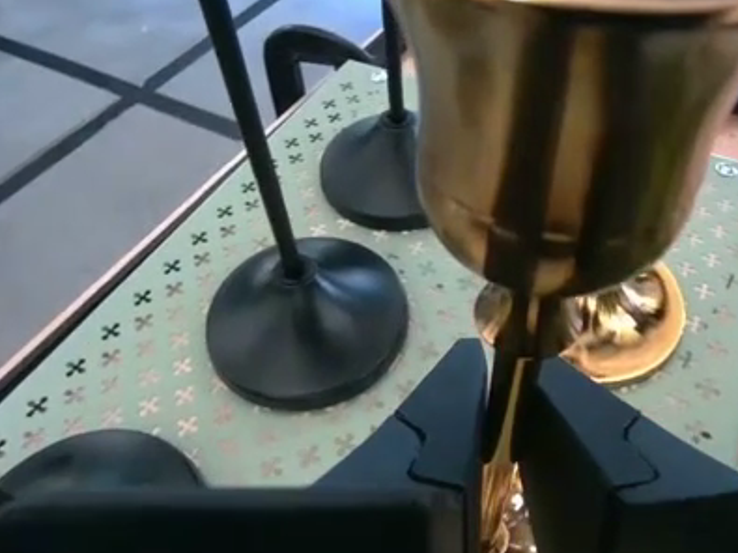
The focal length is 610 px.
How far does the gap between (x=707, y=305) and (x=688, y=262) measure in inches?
0.84

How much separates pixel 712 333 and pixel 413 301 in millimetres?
110

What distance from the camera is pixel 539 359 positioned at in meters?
0.083

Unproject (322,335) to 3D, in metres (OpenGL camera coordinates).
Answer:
(-0.015, -0.019, -0.204)

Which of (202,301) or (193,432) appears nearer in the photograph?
(193,432)

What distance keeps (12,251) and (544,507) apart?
1932mm

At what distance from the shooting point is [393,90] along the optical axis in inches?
9.58

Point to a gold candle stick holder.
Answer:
(593,92)

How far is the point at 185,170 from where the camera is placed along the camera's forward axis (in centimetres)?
189.2

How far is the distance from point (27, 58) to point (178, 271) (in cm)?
260.1

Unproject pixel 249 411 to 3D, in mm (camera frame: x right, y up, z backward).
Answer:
(-38, -45, -206)

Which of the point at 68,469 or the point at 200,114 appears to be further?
the point at 200,114

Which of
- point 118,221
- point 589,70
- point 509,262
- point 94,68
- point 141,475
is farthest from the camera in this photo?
point 94,68

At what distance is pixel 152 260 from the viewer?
0.254 meters

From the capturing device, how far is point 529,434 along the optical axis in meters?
0.086

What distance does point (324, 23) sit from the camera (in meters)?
2.403

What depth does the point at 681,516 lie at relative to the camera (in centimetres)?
4.2

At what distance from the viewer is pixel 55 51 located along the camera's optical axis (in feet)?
7.958
